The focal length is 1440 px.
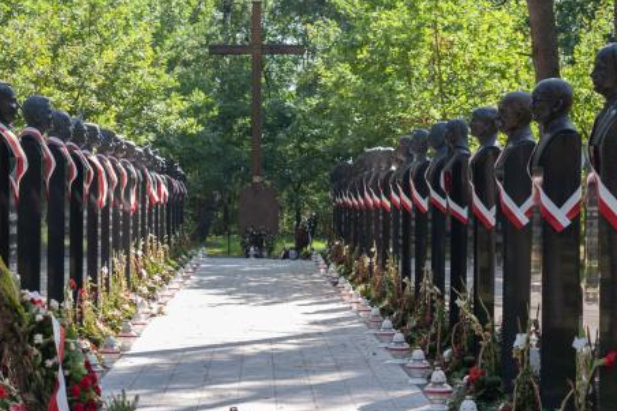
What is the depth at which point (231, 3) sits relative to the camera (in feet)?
194

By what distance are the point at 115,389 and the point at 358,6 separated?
28.5 m

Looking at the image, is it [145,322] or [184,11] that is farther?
[184,11]

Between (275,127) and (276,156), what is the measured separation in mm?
1181

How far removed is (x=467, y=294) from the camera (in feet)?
41.8

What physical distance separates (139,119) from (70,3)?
3.40m

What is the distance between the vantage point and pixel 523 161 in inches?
417

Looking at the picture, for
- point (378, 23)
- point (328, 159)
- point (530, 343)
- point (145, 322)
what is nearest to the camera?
point (530, 343)

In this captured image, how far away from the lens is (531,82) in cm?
3240

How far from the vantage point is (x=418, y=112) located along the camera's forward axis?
31.6m

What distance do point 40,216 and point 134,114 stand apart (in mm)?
21922

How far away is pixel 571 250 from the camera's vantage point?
31.6ft

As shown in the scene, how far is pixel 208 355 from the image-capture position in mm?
14860

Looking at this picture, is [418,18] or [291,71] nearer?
[418,18]

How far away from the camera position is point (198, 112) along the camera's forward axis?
48.1m

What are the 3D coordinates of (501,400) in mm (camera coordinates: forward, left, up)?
(10811, -1447, -1462)

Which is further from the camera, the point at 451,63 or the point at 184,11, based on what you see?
the point at 184,11

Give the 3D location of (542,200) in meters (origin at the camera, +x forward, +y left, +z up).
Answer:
(9.50, -1.53, 0.03)

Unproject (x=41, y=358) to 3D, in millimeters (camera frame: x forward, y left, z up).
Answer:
(7327, 1368, -783)

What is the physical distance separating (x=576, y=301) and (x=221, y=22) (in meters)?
50.8

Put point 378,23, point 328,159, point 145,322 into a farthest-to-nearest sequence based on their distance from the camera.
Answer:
point 328,159 > point 378,23 > point 145,322

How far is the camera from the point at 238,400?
37.5 feet

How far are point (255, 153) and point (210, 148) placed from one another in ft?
31.6
